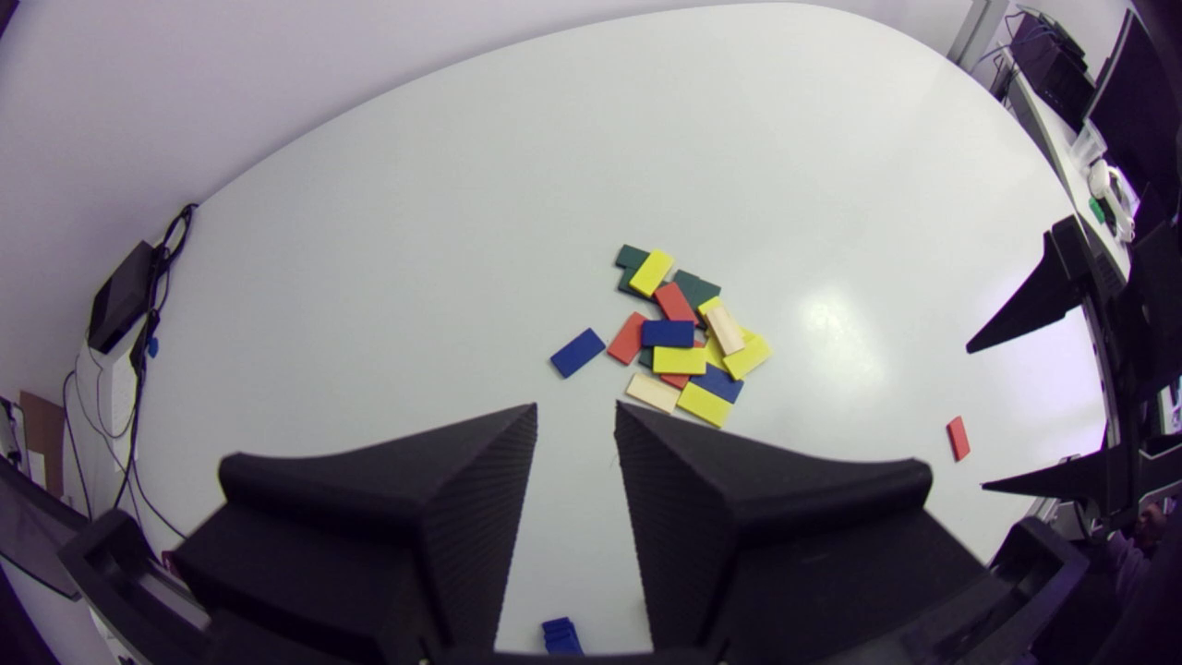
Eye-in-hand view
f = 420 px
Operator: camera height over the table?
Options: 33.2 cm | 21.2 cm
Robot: 33.2 cm
